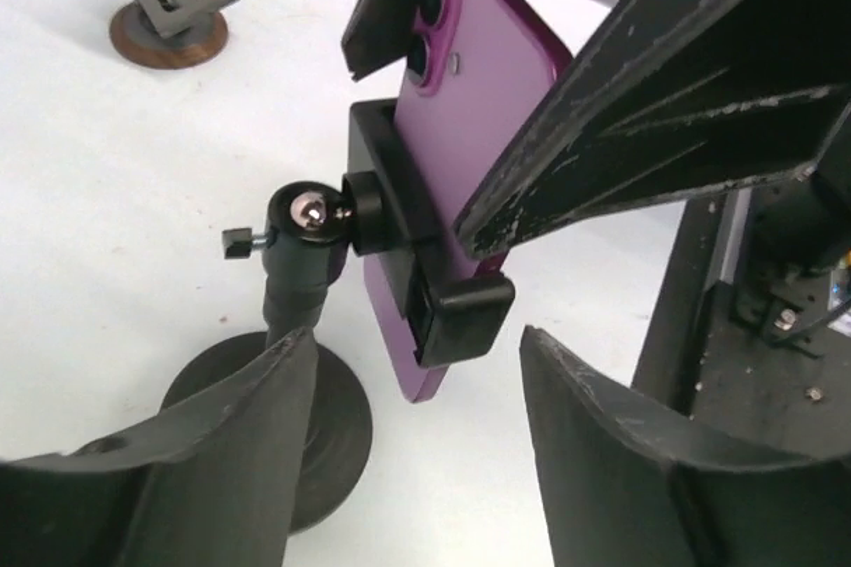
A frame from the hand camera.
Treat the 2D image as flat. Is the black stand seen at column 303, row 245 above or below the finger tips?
The black stand seen at column 303, row 245 appears above the finger tips in the 2D image.

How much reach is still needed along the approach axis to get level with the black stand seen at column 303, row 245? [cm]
Approximately 3.4 cm.

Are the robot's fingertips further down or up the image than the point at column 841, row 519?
The robot's fingertips are further up in the image.

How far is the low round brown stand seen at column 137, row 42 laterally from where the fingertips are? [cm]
My estimate is 23.0 cm left.

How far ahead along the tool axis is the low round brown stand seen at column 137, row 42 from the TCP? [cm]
33.8 cm in the pointing direction.

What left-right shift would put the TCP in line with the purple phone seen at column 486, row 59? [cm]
Roughly 1.7 cm right.

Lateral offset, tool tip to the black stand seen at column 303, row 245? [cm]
Around 3.7 cm left.

